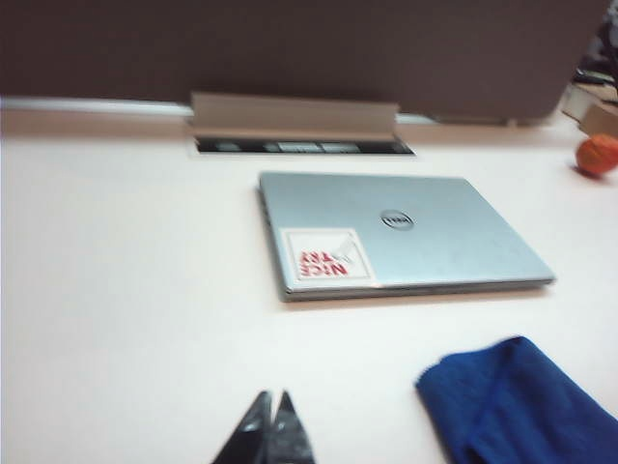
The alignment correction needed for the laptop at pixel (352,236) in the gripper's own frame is 4.8 cm to the right and 17.3 cm down.
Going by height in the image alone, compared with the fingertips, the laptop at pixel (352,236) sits higher.
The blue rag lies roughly 33.0 cm from the fingertips.
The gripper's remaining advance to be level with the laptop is 38.4 cm.
